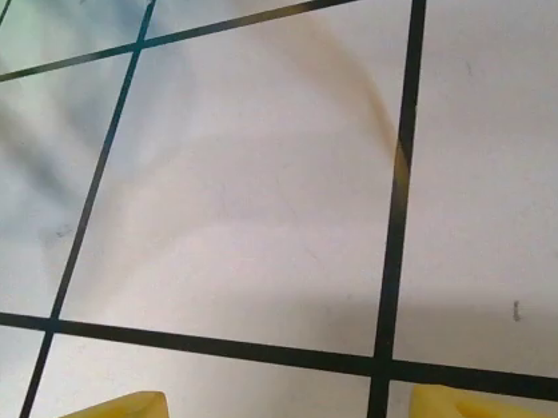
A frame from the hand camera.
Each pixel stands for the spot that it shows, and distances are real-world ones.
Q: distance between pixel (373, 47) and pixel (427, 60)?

Straight line: 1.6cm.

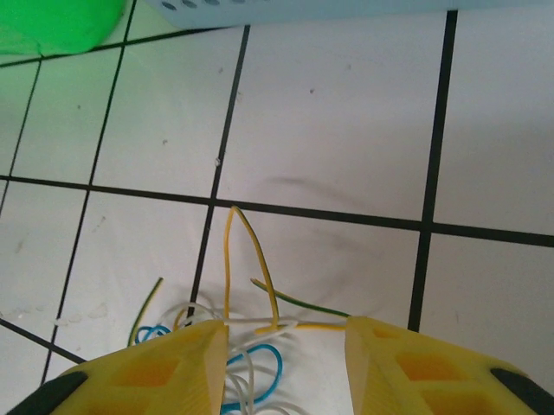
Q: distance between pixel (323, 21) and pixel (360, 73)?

Straight line: 3.6cm.

